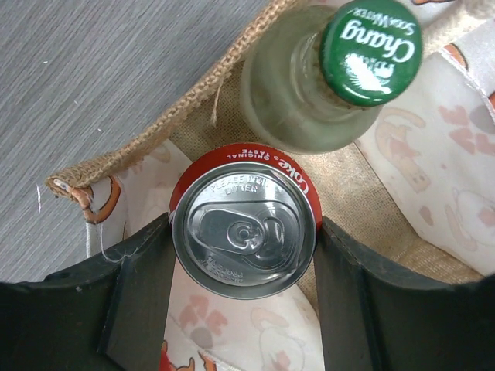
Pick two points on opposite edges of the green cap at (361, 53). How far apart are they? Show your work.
Actual size ≈ 2.5 cm
Edge pixels: (319, 53), (421, 53)
Apparent size = 421 − 319 = 102 px
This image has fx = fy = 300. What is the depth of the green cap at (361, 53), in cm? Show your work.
Distance from the camera = focal length × actual size ÷ apparent size = 300 × 2.5 ÷ 102 = 7.4 cm
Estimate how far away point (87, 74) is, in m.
0.23
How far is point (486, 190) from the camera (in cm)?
15.2
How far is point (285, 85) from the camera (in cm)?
10.3
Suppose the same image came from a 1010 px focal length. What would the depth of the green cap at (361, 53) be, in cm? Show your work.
Distance from the camera = focal length × actual size ÷ apparent size = 1010 × 2.5 ÷ 102 = 24.8 cm
